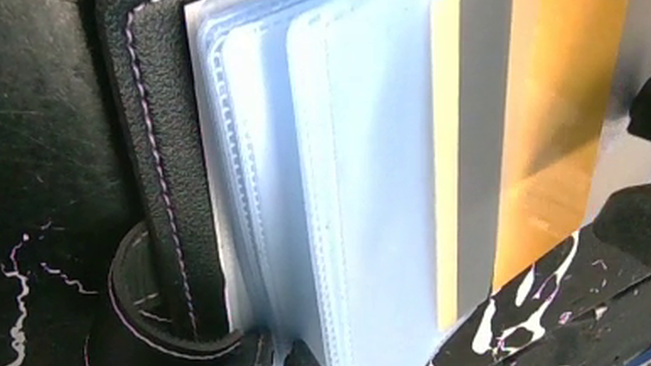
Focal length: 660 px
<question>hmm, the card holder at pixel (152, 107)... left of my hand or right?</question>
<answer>left</answer>
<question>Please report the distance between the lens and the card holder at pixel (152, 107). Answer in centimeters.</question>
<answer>10.0cm</answer>
